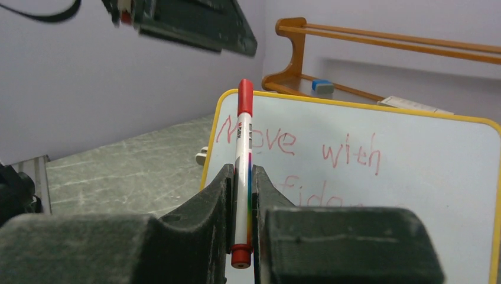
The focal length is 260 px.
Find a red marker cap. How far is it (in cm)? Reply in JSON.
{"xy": [240, 249], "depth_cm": 10.7}
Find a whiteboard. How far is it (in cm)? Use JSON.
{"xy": [347, 154], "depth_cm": 31.8}
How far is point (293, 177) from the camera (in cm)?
32.9
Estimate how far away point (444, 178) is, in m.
0.290
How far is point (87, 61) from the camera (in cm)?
61.3
